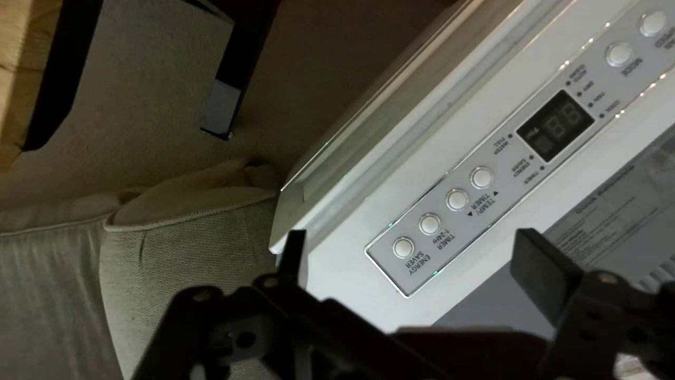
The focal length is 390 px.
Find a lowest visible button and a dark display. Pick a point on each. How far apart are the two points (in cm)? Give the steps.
Lowest visible button: pixel (404, 246), depth ~ 28.3 cm
Dark display: pixel (561, 120), depth ~ 25.8 cm
Difference across the image ~ 13.3 cm
Depth difference = 28.3 - 25.8 = 2.5 cm
Total distance = sqrt(difference across the image**2 + depth difference**2) = sqrt(13.3**2 + 2.5**2) = 13.5 cm
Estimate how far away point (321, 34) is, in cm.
105.2
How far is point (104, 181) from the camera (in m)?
1.182
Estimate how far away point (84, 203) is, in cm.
79.7
